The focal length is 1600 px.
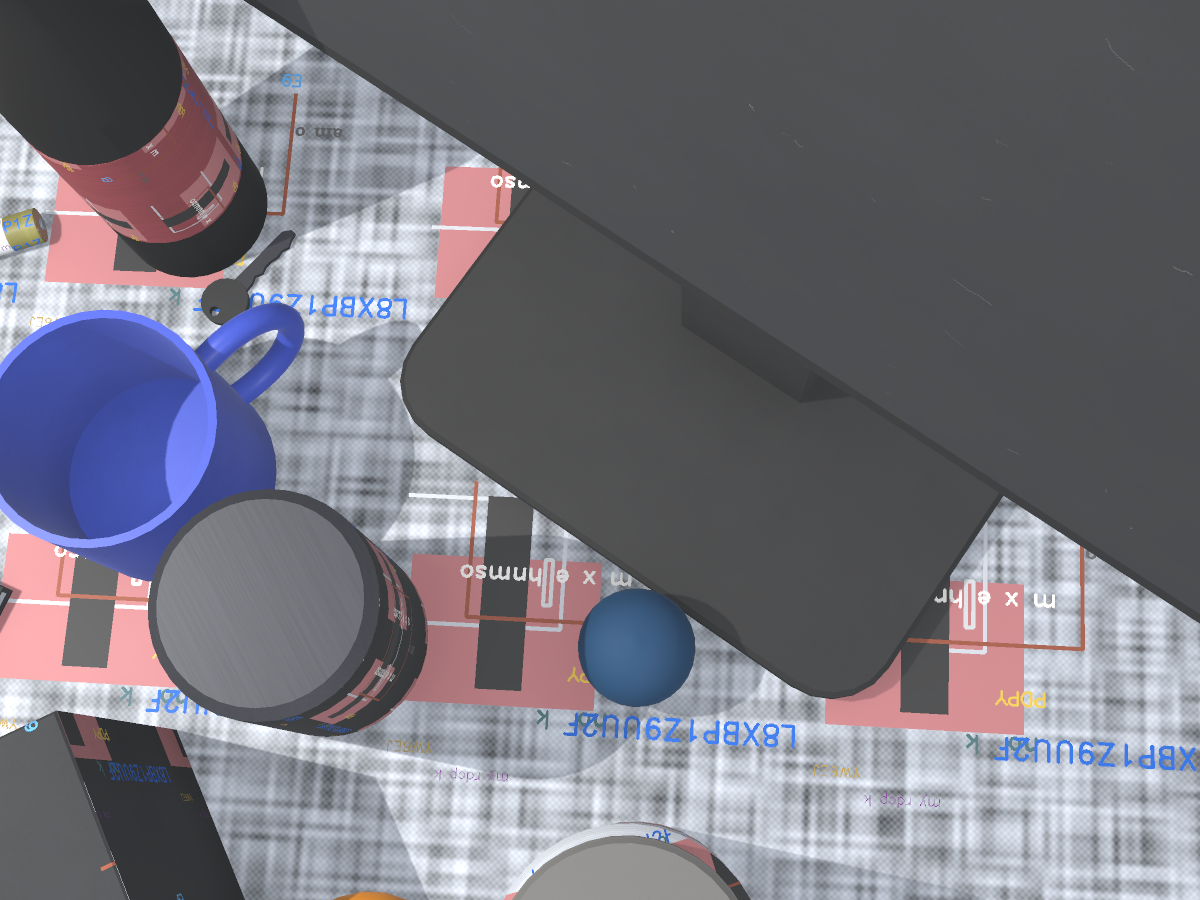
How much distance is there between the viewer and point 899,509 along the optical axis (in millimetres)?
600

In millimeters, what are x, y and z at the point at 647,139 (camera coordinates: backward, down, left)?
(-435, -84, -13)

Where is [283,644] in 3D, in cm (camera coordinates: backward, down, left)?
(-49.8, 6.1, 9.9)

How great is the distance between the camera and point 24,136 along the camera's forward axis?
523 mm

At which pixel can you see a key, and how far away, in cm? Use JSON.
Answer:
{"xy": [237, 289], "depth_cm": 63.8}

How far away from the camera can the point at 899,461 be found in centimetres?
60.4

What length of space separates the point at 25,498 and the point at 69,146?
0.13 metres

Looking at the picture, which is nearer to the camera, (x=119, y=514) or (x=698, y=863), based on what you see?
(x=698, y=863)

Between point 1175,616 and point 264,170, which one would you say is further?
point 264,170

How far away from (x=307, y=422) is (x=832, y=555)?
8.28 inches

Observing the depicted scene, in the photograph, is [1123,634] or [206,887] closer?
[206,887]

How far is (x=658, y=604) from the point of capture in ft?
1.87

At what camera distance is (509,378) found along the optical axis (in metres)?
0.62

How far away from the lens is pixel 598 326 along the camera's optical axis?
62.1 centimetres

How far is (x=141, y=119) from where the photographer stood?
1.704ft

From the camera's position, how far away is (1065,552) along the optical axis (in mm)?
603

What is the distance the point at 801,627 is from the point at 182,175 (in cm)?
27.6

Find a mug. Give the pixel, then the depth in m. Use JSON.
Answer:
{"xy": [133, 429], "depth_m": 0.627}

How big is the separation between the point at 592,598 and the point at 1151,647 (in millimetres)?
209
